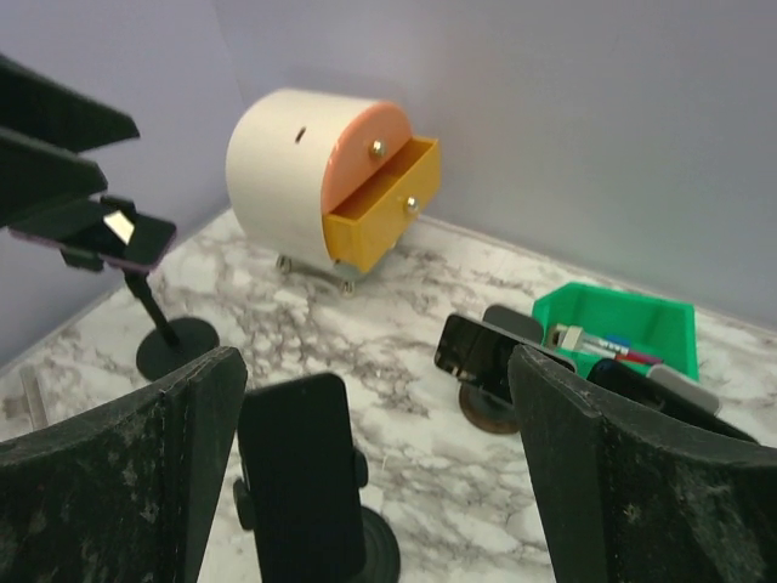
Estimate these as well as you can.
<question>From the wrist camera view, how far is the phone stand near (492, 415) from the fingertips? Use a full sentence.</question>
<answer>The phone stand near (492, 415) lies roughly 44.2 centimetres from the fingertips.</answer>
